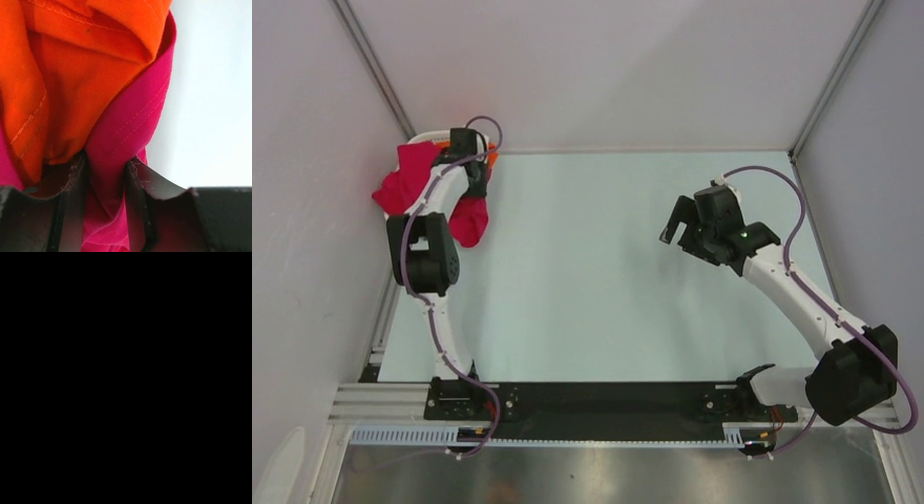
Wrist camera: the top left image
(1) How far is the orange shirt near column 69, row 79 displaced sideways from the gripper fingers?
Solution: left 17 millimetres
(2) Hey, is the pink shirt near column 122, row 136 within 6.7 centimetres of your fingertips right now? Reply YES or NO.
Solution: YES
